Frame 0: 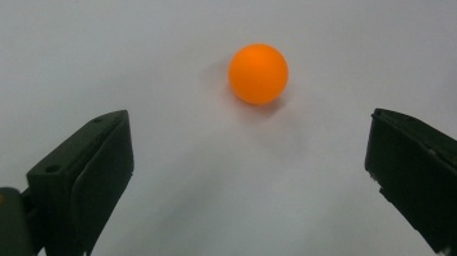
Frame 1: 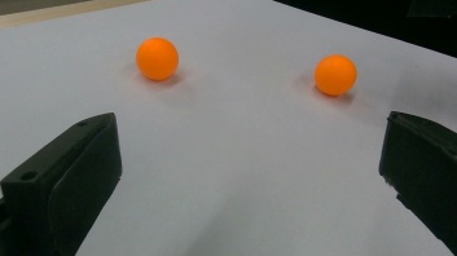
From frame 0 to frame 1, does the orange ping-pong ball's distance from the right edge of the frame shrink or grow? Grow
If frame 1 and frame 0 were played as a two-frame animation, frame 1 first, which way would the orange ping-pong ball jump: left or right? Right
